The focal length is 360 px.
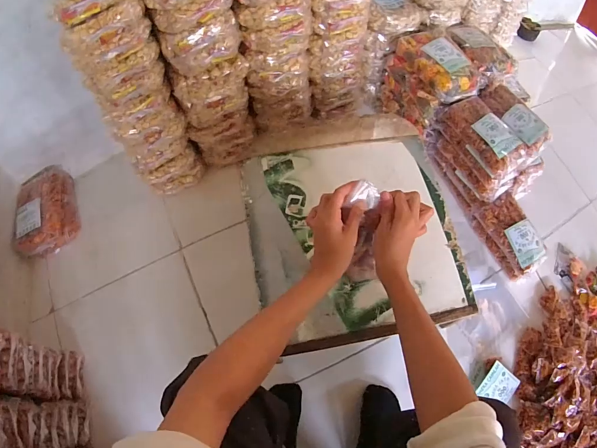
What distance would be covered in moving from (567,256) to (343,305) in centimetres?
72.0

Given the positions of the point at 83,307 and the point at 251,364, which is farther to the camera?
the point at 83,307

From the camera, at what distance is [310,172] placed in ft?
2.360

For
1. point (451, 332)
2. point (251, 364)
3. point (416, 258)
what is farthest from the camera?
point (451, 332)

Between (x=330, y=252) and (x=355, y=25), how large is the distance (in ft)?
1.873

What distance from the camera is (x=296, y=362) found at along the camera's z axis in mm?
715

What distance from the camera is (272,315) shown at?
1.221 feet

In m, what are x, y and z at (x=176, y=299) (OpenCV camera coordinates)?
(-0.293, 0.181, 0.825)

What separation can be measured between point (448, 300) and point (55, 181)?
103.2 centimetres

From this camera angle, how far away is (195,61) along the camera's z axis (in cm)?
64.4

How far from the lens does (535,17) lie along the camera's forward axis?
1.261 meters

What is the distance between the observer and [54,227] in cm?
76.7

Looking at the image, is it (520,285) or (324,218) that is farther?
(520,285)

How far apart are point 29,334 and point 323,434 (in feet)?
2.570

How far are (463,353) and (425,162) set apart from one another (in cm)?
42.9

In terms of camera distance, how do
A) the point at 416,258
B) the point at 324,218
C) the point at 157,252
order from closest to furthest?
the point at 324,218 → the point at 416,258 → the point at 157,252

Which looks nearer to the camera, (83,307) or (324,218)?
(324,218)

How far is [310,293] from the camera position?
41.3 cm

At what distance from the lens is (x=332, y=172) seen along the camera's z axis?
0.713 m

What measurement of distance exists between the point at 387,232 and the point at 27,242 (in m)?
0.920

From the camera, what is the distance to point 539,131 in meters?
0.717

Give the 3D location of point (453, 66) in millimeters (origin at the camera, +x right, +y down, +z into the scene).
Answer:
(368, -375, 745)

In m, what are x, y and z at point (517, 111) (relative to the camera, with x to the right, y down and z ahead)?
(0.534, -0.280, 0.739)
